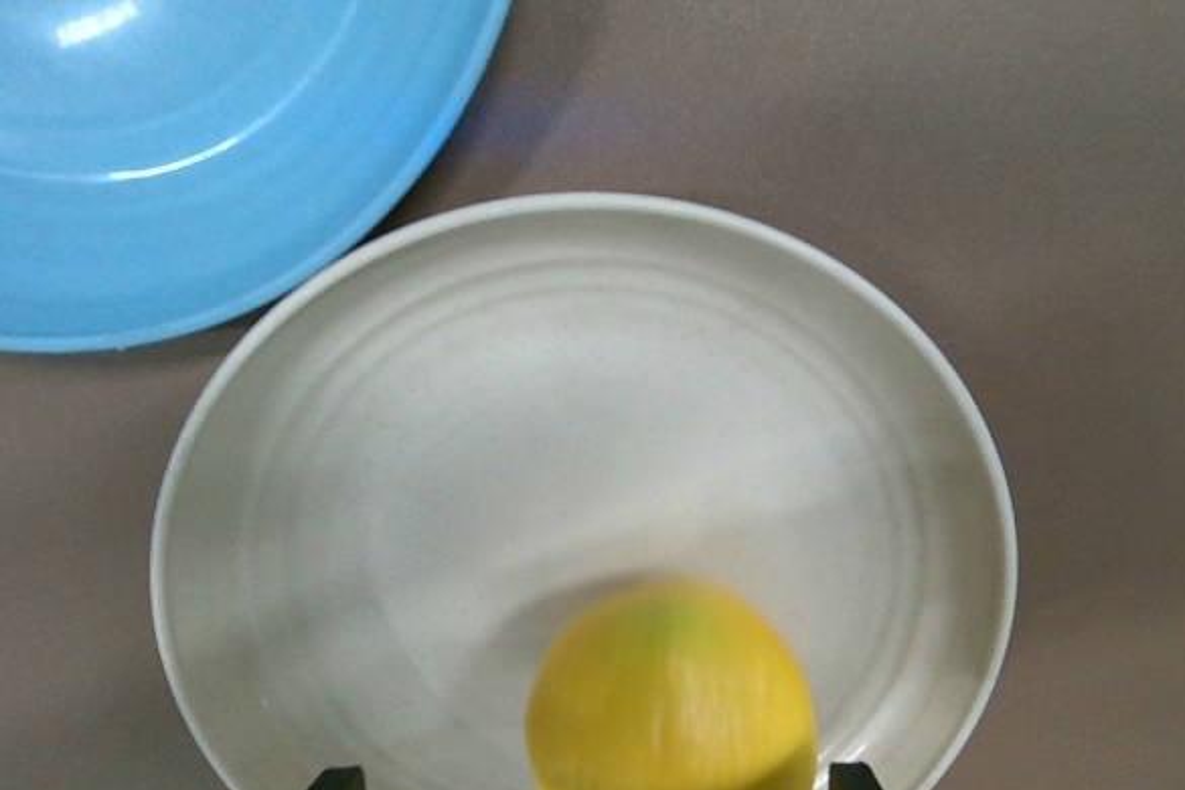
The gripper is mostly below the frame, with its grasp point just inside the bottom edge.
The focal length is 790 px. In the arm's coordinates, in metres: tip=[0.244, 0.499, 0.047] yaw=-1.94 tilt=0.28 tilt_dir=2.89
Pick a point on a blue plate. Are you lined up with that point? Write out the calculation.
Blue plate: at (199, 150)
Going straight down, the gripper lands at: (602, 728)
Offset right in the picture ≈ -0.081 m
Offset up in the picture ≈ 0.122 m
Picture right, in the arm's axes = (cos(yaw), sin(yaw)) = (cos(-1.94), sin(-1.94)) = (-0.361, -0.933)
Picture up, in the arm's axes = (-sin(yaw), cos(yaw)) = (0.933, -0.361)
Move = offset right × picture right + offset up × picture up = -0.081 × (-0.361, -0.933) + 0.122 × (0.933, -0.361) = (0.143, 0.032) m
Target = tip + move = (0.244, 0.499) + (0.143, 0.032) = (0.387, 0.531) m
Length of the move = √(0.143² + 0.032²) = 0.147 m
Lined up (within 0.02 m)? 0.147 ≥ 0.02, so no
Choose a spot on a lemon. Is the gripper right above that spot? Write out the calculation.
Lemon: at (669, 707)
Going straight down, the gripper lands at: (602, 728)
Offset right in the picture ≈ 0.014 m
Offset up in the picture ≈ 0.004 m
Picture right, in the arm's axes = (cos(yaw), sin(yaw)) = (cos(-1.94), sin(-1.94)) = (-0.361, -0.933)
Picture up, in the arm's axes = (-sin(yaw), cos(yaw)) = (0.933, -0.361)
Move = offset right × picture right + offset up × picture up = 0.014 × (-0.361, -0.933) + 0.004 × (0.933, -0.361) = (-0.001, -0.015) m
Target = tip + move = (0.244, 0.499) + (-0.001, -0.015) = (0.243, 0.484) m
Length of the move = √((-0.001)² + (-0.015)²) = 0.015 m
Lined up (within 0.02 m)? 0.015 < 0.02, so yes
